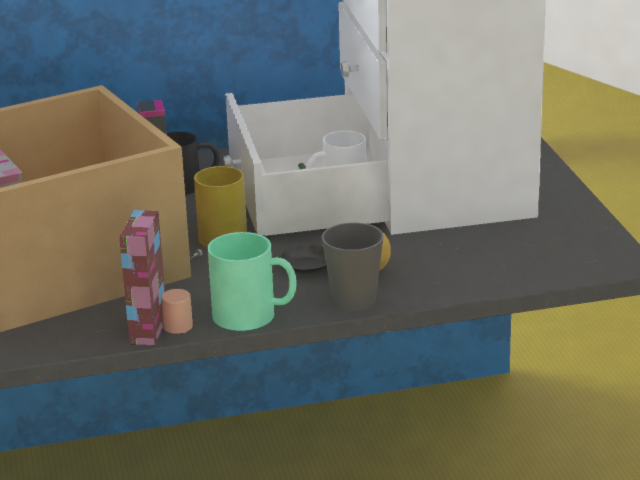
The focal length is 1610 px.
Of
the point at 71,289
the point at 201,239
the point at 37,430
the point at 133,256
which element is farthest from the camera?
the point at 37,430

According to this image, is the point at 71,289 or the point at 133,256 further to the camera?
the point at 71,289

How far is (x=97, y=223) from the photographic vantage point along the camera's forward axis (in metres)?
2.379

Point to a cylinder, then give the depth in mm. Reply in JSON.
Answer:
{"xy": [176, 311], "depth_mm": 2329}

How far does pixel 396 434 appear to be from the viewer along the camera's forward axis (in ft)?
10.409

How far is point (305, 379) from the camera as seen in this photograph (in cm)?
325.2

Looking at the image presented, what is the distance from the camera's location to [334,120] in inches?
112.01

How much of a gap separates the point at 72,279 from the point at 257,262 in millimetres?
292

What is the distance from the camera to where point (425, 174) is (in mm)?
2574

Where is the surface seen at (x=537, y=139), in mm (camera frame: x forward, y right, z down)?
(2586, 349, -161)

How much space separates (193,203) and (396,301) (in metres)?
0.486

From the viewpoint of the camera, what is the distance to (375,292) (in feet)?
7.866

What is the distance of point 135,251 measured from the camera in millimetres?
2252

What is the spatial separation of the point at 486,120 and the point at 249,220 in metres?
0.428

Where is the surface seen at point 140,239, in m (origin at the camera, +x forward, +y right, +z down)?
(2.242, -0.250, -0.001)

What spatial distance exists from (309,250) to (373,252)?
0.729ft

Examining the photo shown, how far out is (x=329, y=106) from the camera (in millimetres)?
2831

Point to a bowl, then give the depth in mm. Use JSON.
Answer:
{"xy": [305, 257], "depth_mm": 2539}

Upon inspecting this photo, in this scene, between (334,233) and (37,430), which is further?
(37,430)
